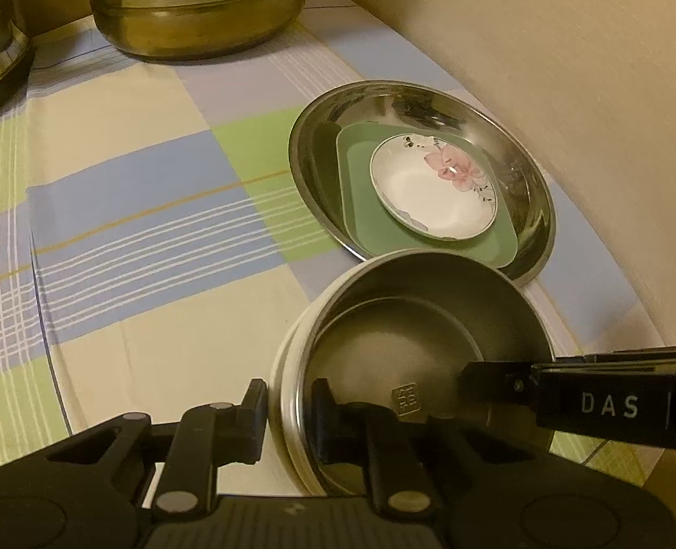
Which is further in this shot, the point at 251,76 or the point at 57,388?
the point at 251,76

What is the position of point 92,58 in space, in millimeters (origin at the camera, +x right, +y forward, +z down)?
(-278, 347, -260)

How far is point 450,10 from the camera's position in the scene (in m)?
0.384

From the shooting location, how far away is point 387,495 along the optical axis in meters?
0.061

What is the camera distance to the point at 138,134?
0.971 ft

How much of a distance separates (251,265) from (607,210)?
1.119 ft

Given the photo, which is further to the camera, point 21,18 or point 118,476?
point 21,18

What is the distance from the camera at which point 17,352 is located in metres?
0.192

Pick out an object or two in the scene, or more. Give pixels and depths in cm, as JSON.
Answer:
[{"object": "checked tablecloth", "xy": [118, 273], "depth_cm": 23.3}, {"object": "green square plate", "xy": [357, 220], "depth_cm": 27.9}, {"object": "steel bowl", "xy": [410, 338], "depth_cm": 18.3}, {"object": "big round steel dish", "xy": [501, 135], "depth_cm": 32.0}, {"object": "white flowered saucer", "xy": [431, 194], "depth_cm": 30.3}, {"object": "large brass-coloured pot", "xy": [197, 3], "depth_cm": 28.7}]

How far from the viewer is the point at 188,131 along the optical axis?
0.305 m

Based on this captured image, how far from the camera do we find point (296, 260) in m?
0.261

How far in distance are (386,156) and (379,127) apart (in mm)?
43

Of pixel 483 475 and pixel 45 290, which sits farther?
pixel 45 290

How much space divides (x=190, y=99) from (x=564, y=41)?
36.5cm

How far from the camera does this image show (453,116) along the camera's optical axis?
33.0 cm

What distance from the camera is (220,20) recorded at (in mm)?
314

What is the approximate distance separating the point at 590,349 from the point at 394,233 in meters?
0.188

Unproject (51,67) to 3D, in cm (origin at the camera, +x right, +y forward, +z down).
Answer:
(-33.1, 33.2, -25.5)
